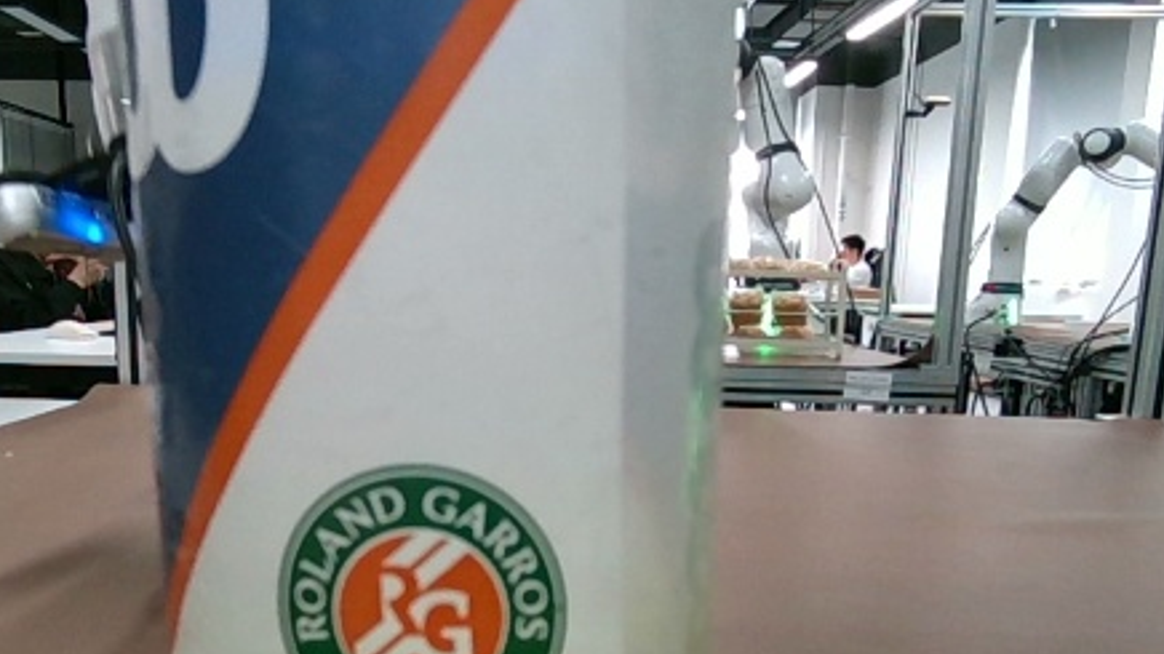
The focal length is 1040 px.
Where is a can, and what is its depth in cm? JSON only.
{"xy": [431, 49], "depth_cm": 9.0}
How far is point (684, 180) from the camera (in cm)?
10.1
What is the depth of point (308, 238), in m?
0.094
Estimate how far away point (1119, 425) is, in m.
1.109
